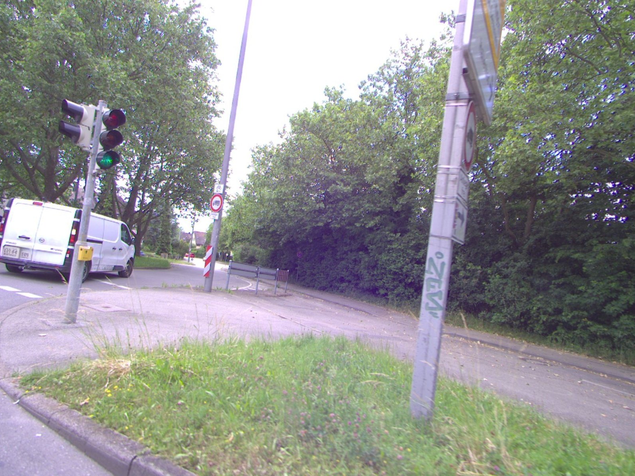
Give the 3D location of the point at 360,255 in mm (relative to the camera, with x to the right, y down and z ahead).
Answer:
(2507, 1010, 22984)

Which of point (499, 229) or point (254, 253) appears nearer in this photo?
point (499, 229)

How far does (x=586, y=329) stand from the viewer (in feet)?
41.1

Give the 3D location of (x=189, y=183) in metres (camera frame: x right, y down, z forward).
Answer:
(-8.96, -3.66, 27.57)

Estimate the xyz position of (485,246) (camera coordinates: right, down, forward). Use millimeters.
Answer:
(7220, 378, 16725)

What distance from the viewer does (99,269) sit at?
38.6 feet

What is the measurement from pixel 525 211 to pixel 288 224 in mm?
15136

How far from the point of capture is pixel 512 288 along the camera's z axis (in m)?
14.4

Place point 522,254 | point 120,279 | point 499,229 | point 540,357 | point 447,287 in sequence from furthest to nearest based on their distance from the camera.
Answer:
point 499,229 > point 522,254 > point 120,279 > point 540,357 > point 447,287

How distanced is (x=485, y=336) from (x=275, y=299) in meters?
8.25

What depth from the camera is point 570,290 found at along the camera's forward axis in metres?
14.1

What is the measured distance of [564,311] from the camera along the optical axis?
13876 mm

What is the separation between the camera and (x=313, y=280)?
27.5 m

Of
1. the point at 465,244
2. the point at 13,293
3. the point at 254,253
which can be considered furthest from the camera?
the point at 254,253

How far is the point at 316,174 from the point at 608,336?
1483cm

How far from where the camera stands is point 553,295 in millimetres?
14378

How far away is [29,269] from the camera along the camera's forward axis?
9.66m

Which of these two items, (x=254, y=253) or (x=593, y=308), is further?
(x=254, y=253)

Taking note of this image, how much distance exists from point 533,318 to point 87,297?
47.0ft

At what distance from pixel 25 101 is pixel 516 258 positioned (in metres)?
19.0

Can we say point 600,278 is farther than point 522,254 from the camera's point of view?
No

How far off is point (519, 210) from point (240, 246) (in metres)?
42.8

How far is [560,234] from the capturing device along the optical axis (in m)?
14.7
